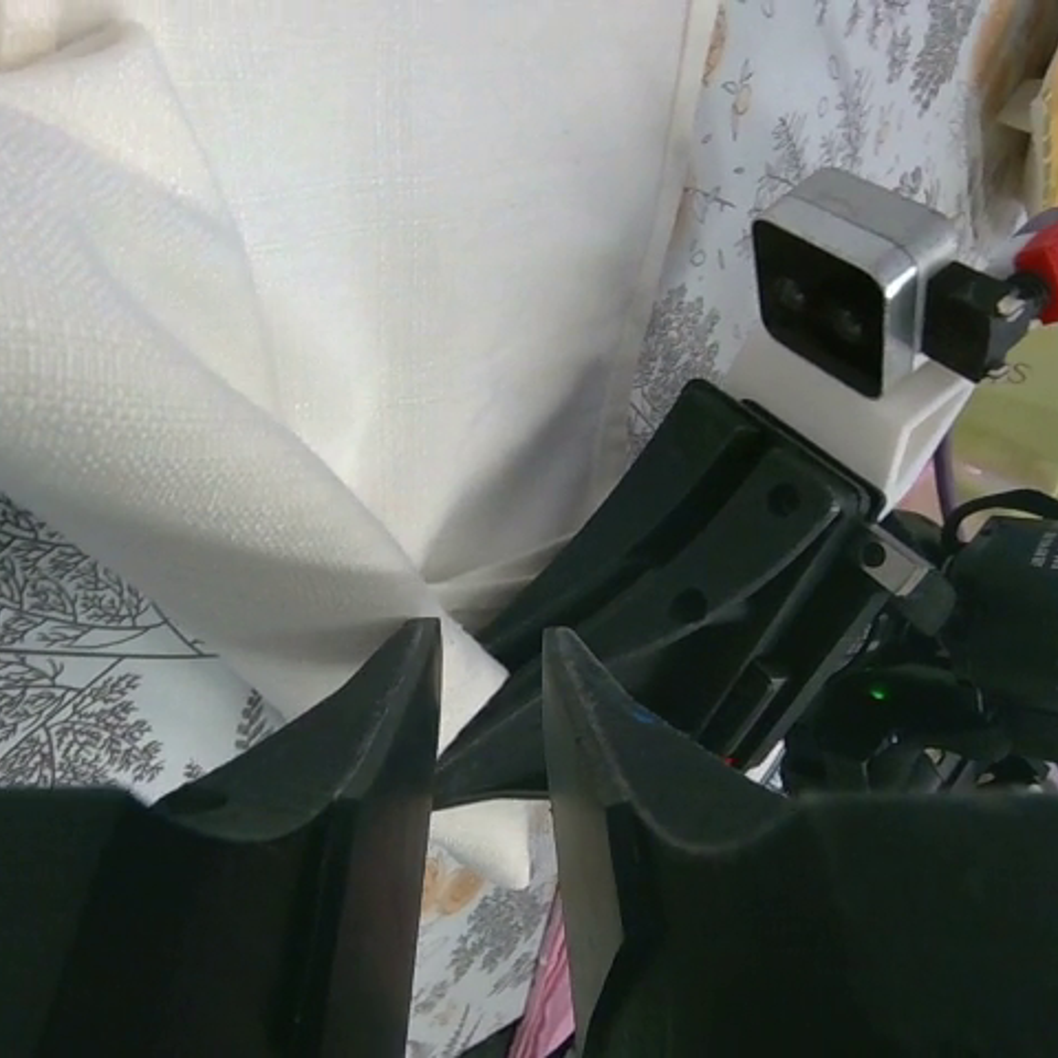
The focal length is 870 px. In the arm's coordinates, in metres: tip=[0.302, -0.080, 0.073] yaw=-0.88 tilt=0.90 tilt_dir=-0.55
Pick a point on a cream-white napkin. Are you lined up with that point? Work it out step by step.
Cream-white napkin: at (265, 287)
Where the gripper would land if lowered vertically: (398, 588)
Error right in the picture ≈ 0.002 m
Error up in the picture ≈ 0.050 m
Picture right, in the arm's axes = (cos(yaw), sin(yaw)) = (cos(-0.88), sin(-0.88)) = (0.637, -0.771)
Picture up, in the arm's axes = (-sin(yaw), cos(yaw)) = (0.771, 0.637)
Move = error right × picture right + error up × picture up = 0.002 × (0.637, -0.771) + 0.050 × (0.771, 0.637) = (0.040, 0.030) m
New position = tip + move = (0.302, -0.080) + (0.040, 0.030) = (0.342, -0.050) m
Length of the move = √(0.040² + 0.030²) = 0.050 m
Lined up (within 0.02 m)? 0.050 ≥ 0.02, so no
